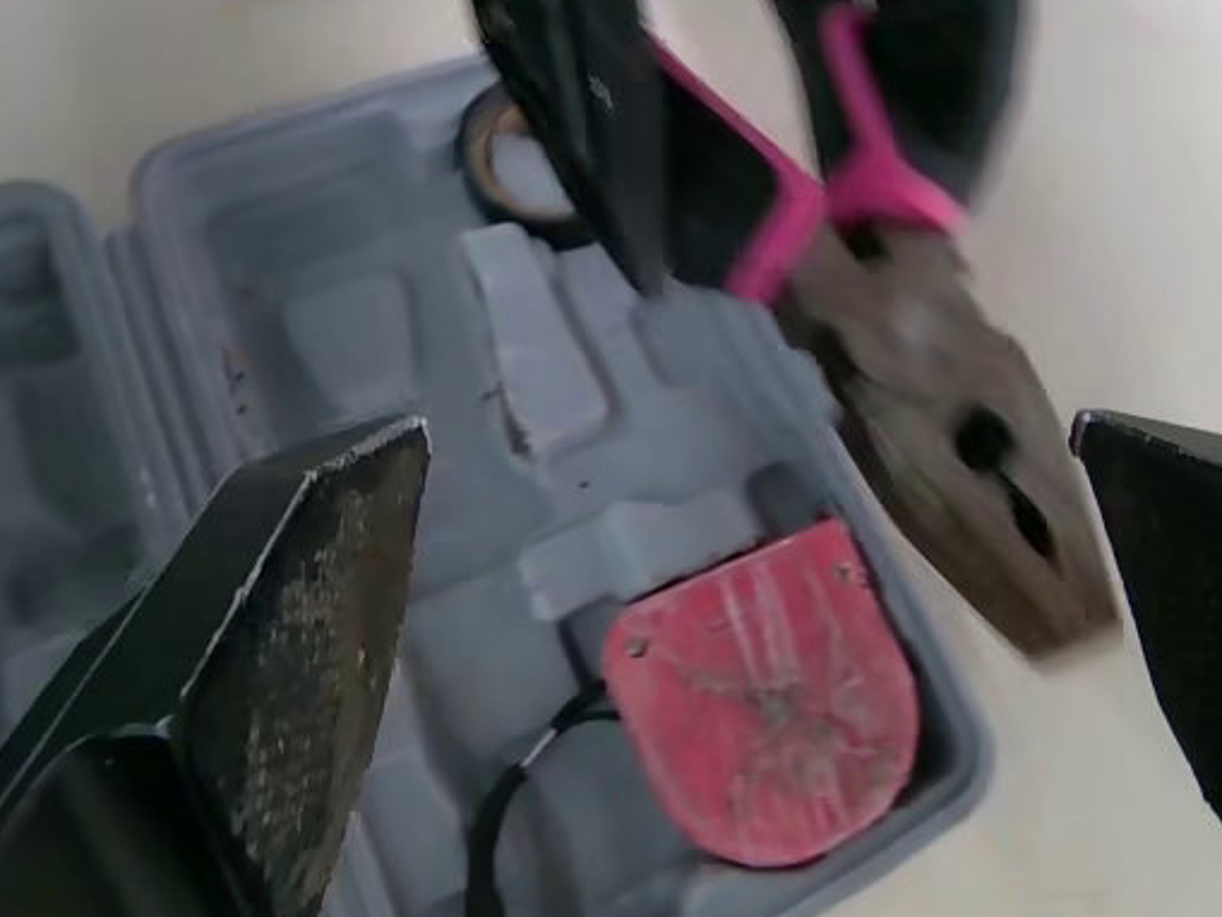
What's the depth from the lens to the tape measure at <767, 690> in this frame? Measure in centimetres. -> ~18.5 cm.
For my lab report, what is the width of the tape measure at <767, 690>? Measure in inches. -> ~2.3 in.
